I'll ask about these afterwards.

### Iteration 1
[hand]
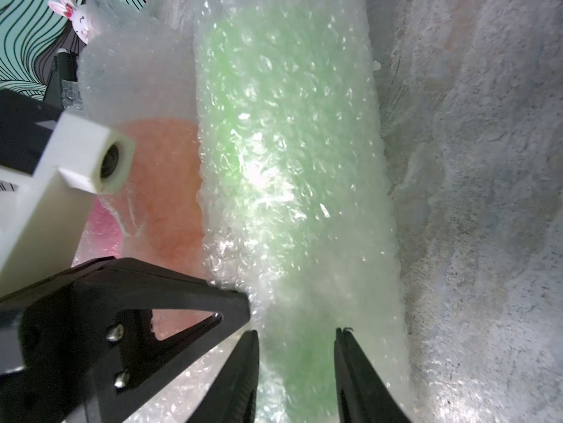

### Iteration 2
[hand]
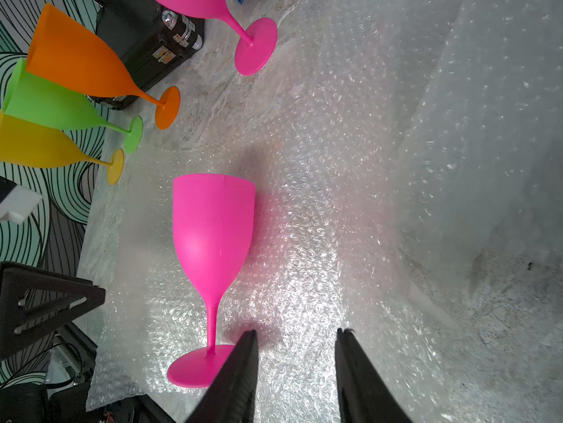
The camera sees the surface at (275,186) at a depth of 261 mm.
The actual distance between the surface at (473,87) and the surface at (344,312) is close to 191 mm.
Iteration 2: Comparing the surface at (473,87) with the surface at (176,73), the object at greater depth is the surface at (176,73).
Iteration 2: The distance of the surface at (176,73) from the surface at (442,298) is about 488 mm.
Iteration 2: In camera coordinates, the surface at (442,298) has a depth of 166 mm.
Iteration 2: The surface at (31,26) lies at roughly 527 mm from the camera.
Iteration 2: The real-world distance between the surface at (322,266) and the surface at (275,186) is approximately 95 mm.
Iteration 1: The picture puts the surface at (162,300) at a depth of 118 mm.
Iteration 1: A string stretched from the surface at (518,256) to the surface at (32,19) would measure 734 mm.
